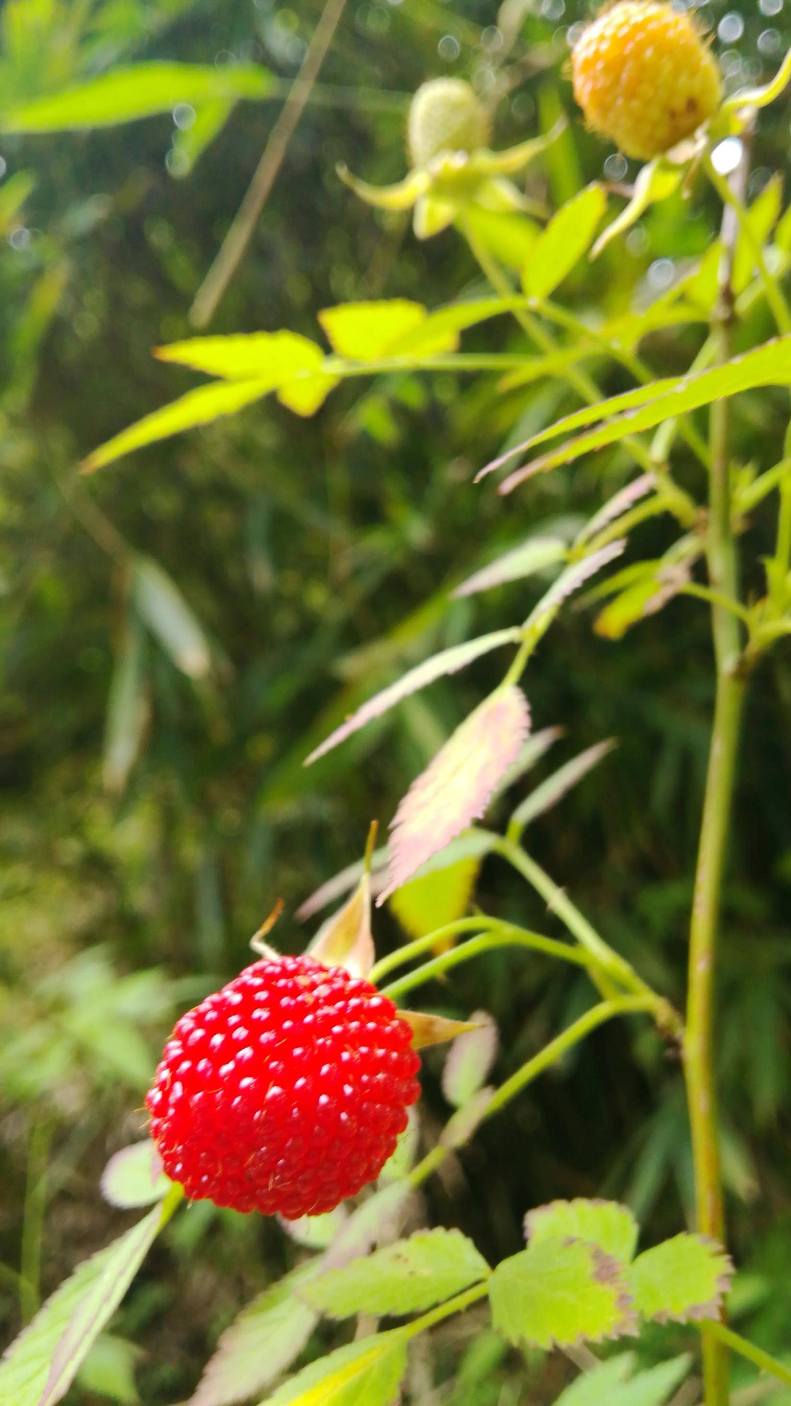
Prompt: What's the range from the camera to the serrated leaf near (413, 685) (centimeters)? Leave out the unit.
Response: 10.5

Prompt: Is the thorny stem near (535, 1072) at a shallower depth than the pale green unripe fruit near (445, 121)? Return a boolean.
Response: True

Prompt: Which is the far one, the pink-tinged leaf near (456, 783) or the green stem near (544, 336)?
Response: green stem

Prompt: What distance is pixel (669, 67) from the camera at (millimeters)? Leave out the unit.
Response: 109

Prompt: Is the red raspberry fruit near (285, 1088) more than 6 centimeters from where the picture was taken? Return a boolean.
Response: True

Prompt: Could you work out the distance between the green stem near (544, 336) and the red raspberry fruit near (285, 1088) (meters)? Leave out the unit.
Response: 0.082

